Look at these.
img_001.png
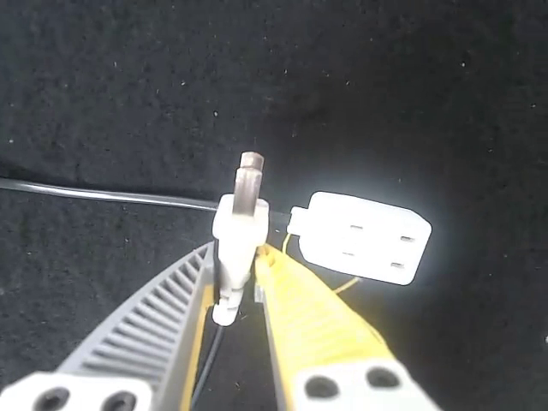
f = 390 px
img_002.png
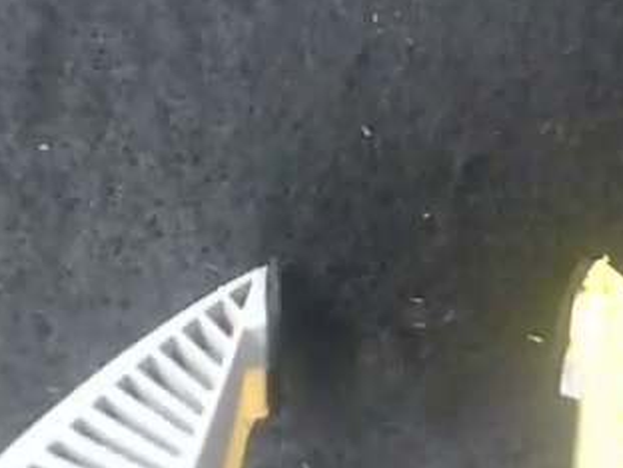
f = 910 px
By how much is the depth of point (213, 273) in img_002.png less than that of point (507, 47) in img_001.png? 3.8 cm
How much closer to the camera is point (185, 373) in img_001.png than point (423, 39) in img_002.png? 2.8 cm
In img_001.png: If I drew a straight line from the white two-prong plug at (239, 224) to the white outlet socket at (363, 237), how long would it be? 6.5 cm
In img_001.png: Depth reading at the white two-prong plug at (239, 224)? 11.6 cm
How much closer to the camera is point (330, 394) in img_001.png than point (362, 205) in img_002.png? 4.7 cm
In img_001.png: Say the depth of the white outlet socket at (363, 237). 15.9 cm
